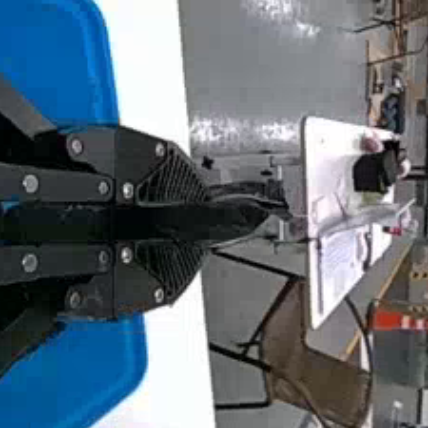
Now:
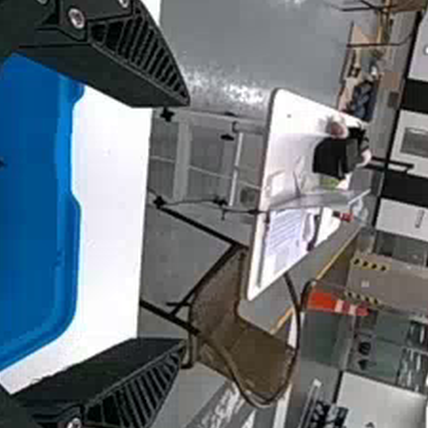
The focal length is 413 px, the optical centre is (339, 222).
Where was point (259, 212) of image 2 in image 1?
[310, 239]
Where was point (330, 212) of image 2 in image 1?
[379, 228]
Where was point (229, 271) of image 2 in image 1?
[290, 303]
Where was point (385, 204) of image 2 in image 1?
out of view
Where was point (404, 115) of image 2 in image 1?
out of view
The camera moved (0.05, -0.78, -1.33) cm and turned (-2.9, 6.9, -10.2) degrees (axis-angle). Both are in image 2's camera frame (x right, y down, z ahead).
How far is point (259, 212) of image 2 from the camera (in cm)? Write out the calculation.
Match in image 1: (310, 239)
Lens distortion: small
Corrected for the turn = (310, 239) rotated by (2.9, -6.9, 10.2) degrees = (259, 208)
Parallax in y = 208 - 212 = -4 px, too small to triangulate
Depth by eye ≈ 112.4 cm
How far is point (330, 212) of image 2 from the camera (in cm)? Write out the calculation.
Match in image 1: (379, 228)
Lens distortion: small
Corrected for the turn = (379, 228) rotated by (2.9, -6.9, 10.2) degrees = (330, 210)
Parallax in y = 210 - 212 = -2 px, too small to triangulate
Depth by eye ≈ 198.1 cm
